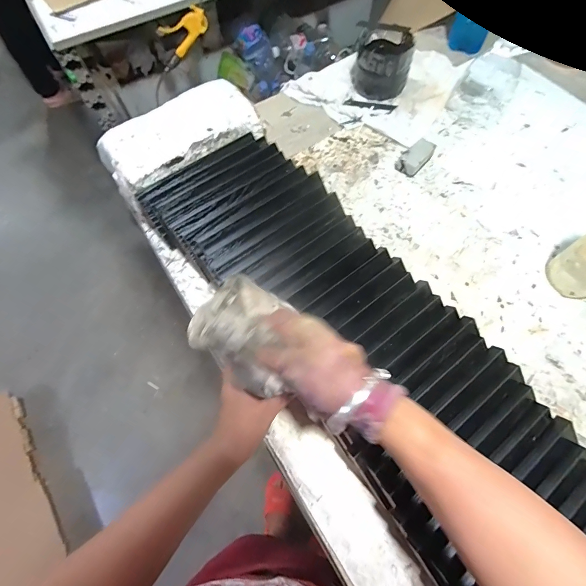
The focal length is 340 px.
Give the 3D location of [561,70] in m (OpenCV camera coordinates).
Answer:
(0.572, -0.473, 0.722)

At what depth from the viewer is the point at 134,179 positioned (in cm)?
49.1

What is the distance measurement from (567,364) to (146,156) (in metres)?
0.67

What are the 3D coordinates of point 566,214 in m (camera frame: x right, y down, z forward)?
(0.451, -0.129, 0.560)

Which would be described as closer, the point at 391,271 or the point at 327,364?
the point at 327,364

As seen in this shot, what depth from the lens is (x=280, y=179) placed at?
50.3 centimetres

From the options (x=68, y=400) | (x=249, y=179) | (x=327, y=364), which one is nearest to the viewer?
(x=327, y=364)

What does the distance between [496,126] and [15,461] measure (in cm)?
175.6

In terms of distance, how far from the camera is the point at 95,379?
142.7 centimetres

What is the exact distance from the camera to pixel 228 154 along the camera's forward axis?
0.53m

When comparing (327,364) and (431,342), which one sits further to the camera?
(431,342)

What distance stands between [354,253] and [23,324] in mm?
1693

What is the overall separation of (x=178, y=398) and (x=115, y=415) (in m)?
0.28

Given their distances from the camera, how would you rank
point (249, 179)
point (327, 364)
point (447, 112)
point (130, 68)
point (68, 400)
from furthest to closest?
point (68, 400) > point (130, 68) > point (447, 112) > point (249, 179) > point (327, 364)

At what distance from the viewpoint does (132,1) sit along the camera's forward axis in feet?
3.00

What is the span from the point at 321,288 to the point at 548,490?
1.031 feet

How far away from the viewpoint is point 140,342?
4.874 ft

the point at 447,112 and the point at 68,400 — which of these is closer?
the point at 447,112

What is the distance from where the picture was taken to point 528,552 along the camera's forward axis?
0.672 feet

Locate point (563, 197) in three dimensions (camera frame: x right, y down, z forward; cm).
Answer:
(45.8, -16.2, 57.5)

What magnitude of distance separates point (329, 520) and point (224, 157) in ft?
1.67

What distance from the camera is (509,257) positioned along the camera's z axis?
0.53 m

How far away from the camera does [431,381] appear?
0.38 m
